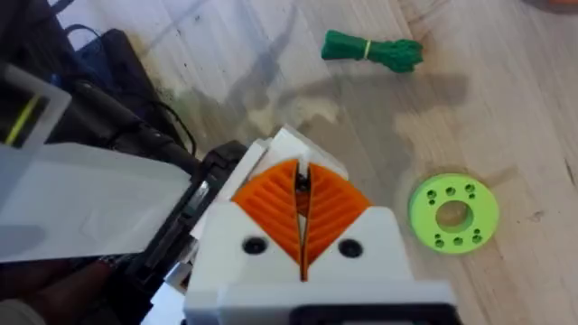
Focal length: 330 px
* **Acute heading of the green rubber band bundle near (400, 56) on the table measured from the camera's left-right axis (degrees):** 8
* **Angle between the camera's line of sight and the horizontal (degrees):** 73
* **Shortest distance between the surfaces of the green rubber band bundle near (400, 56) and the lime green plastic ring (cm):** 11.1
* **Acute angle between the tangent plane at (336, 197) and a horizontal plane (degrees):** 77
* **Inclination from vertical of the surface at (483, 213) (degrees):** 89
